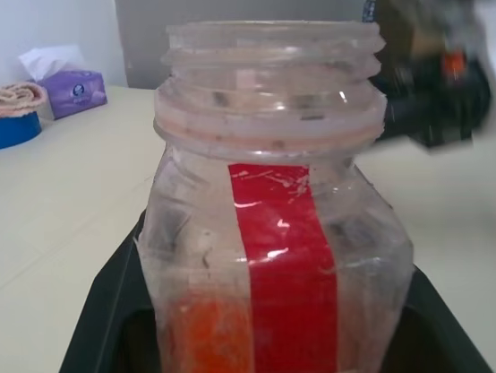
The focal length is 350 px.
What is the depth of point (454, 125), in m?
0.200
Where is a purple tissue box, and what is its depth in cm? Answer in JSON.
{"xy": [75, 91], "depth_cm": 64.5}
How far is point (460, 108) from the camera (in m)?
0.194
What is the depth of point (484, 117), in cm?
19.4
